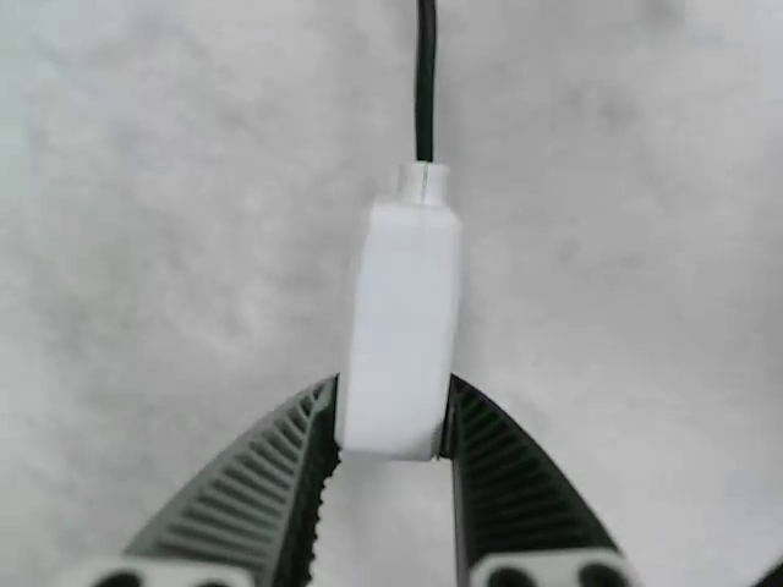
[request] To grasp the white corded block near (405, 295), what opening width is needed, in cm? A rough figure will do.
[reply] Around 2 centimeters.
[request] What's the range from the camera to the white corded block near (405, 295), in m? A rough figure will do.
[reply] Around 0.11 meters.
